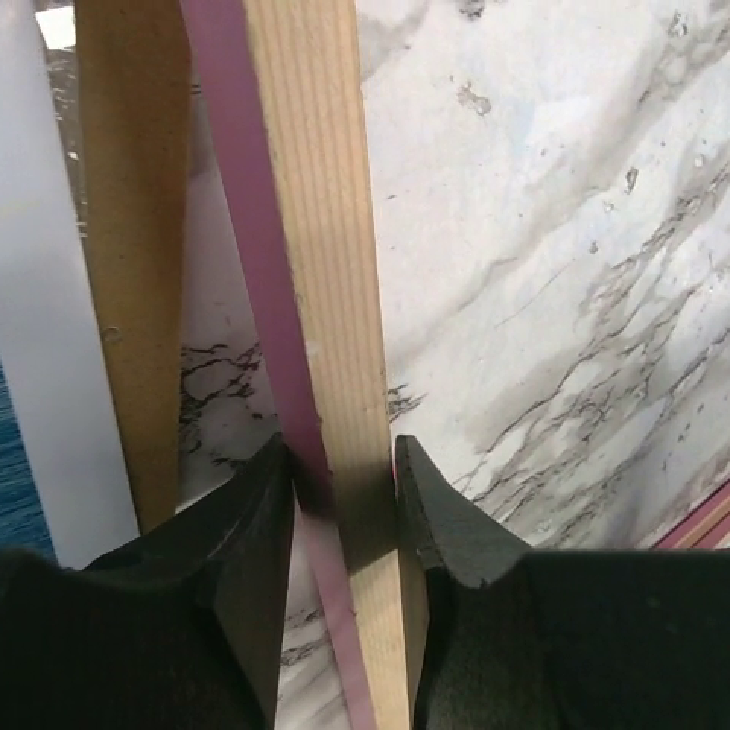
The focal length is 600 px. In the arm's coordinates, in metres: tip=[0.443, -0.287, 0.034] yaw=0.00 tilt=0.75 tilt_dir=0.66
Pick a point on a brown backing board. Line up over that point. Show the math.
Brown backing board: at (133, 49)
Where the gripper would land: (319, 427)
Error right in the image ~ -0.035 m
Error up in the image ~ 0.088 m
Image right, in the arm's axes = (cos(yaw), sin(yaw)) = (cos(0.00), sin(0.00)) = (1.000, 0.000)
Image up, in the arm's axes = (-sin(yaw), cos(yaw)) = (0.000, 1.000)
Move = error right * image right + error up * image up = -0.035 * (1.000, 0.000) + 0.088 * (0.000, 1.000) = (-0.035, 0.088) m
New position = tip + move = (0.443, -0.287) + (-0.035, 0.088) = (0.408, -0.199) m
Length of the move = sqrt((-0.035)**2 + 0.088**2) = 0.095 m
Lined up to begin with (within 0.02 m)? 0.095 >= 0.02, so no
